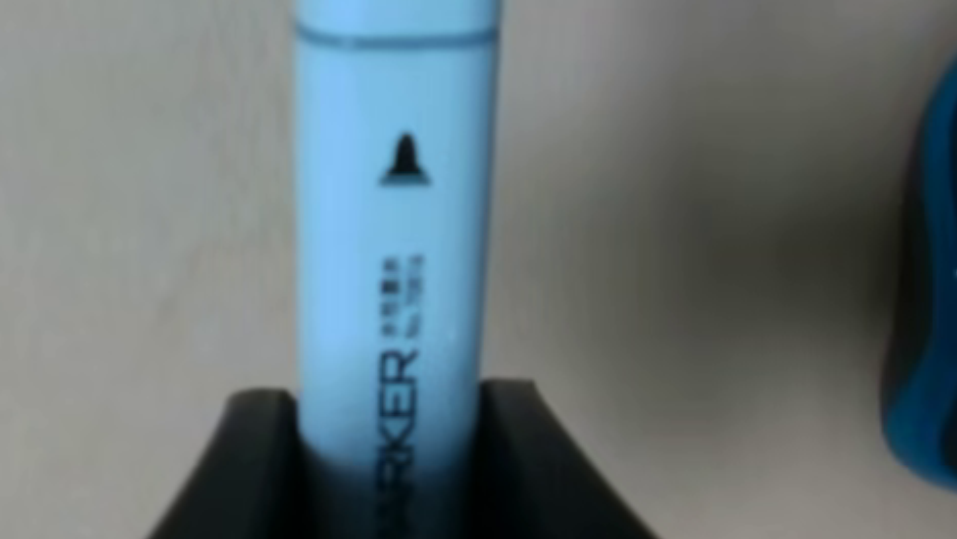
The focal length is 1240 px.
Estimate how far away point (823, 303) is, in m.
0.26
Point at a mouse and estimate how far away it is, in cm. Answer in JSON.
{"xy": [929, 354], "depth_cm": 23.5}
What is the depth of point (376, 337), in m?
0.10
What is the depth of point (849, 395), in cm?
26.4
